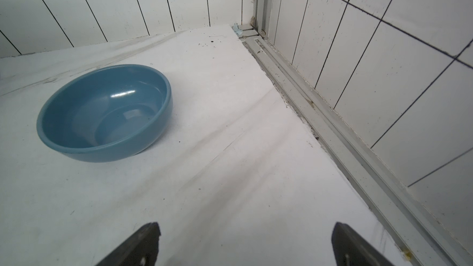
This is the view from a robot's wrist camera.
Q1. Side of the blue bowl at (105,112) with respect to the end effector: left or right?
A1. left

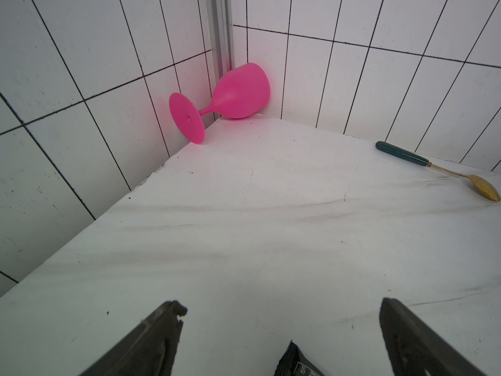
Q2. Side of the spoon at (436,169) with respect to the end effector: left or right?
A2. right

